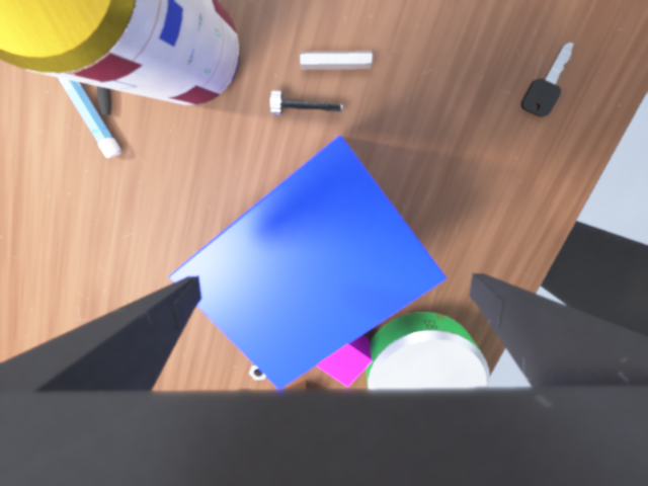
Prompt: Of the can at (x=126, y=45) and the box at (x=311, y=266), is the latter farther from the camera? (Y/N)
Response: Y

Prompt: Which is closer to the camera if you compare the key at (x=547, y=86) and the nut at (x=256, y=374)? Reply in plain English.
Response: The key is closer.

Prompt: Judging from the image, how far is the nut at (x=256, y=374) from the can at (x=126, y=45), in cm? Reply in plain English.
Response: roughly 23.8 cm

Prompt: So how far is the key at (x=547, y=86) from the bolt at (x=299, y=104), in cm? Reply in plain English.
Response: Close to 15.3 cm.

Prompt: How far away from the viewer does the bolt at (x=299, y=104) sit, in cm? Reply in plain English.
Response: It's about 21.3 cm away.

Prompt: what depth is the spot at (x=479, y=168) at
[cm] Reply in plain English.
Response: Close to 23.1 cm.

